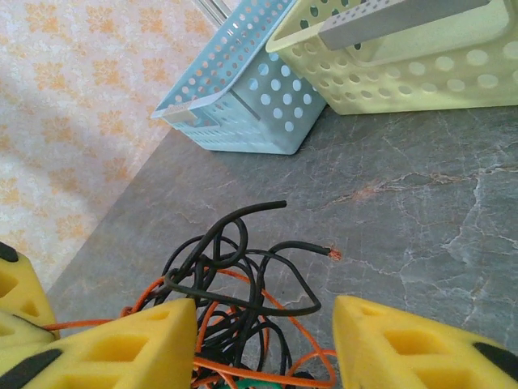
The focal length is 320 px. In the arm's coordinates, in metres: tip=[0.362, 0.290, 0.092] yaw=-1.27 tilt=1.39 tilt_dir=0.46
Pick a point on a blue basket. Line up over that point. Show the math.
Blue basket: pixel (238, 100)
Spot straight below the gripper: (378, 382)
Offset right in the image ≈ -0.019 m
Offset up in the image ≈ 0.167 m
Image right, in the arm's axes = (cos(yaw), sin(yaw)) = (cos(-1.27), sin(-1.27)) = (0.296, -0.955)
Image up, in the arm's axes = (-sin(yaw), cos(yaw)) = (0.955, 0.296)
Move = offset right × image right + offset up × image up = -0.019 × (0.296, -0.955) + 0.167 × (0.955, 0.296) = (0.154, 0.068) m
Goal = tip + move = (0.362, 0.290) + (0.154, 0.068) = (0.516, 0.358) m
Distance to move = √(0.154² + 0.068²) = 0.168 m
Lined up to begin with (within 0.02 m)? 0.168 ≥ 0.02, so no
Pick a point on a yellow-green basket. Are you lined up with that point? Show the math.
Yellow-green basket: pixel (456, 61)
Spot straight below the gripper: (378, 382)
Offset right in the image ≈ 0.095 m
Offset up in the image ≈ 0.106 m
Image right, in the arm's axes = (cos(yaw), sin(yaw)) = (cos(-1.27), sin(-1.27)) = (0.296, -0.955)
Image up, in the arm's axes = (-sin(yaw), cos(yaw)) = (0.955, 0.296)
Move = offset right × image right + offset up × image up = 0.095 × (0.296, -0.955) + 0.106 × (0.955, 0.296) = (0.129, -0.059) m
Goal = tip + move = (0.362, 0.290) + (0.129, -0.059) = (0.491, 0.231) m
Distance to move = √(0.129² + (-0.059)²) = 0.142 m
Lined up (within 0.02 m)? 0.142 ≥ 0.02, so no
